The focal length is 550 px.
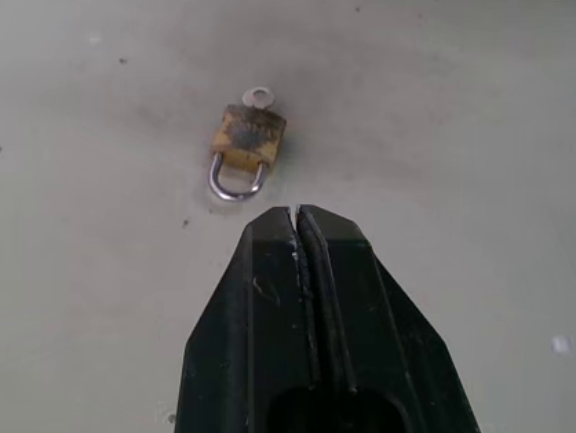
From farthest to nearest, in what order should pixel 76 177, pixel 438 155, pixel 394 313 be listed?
pixel 438 155 → pixel 76 177 → pixel 394 313

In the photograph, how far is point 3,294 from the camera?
0.508 feet

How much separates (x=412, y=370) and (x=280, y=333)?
0.051ft

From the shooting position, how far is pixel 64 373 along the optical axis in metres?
0.146

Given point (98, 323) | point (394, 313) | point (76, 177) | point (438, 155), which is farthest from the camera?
point (438, 155)

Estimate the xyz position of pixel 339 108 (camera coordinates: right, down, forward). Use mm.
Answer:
(21, -44, 219)

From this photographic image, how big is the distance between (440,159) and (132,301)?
4.93 inches

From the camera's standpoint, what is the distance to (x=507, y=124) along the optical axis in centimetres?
22.8

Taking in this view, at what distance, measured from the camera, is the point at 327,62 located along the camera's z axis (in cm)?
23.3

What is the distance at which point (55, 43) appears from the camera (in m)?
0.216

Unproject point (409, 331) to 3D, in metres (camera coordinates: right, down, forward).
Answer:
(0.015, 0.014, 0.070)

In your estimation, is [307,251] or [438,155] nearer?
[307,251]

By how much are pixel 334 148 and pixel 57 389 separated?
12.5 cm

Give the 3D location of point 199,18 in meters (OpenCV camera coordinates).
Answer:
(-0.040, -0.089, 0.237)

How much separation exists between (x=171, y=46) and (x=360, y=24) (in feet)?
0.291

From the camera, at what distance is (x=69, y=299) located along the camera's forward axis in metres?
0.158

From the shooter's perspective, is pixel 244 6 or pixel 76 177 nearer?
pixel 76 177

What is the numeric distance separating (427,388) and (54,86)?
18.9cm

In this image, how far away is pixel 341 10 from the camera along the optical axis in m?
0.255

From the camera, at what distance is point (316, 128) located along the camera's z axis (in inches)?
8.33

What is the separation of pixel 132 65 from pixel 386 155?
0.108 meters

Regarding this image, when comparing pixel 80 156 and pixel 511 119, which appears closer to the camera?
pixel 80 156

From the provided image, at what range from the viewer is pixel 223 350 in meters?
0.065
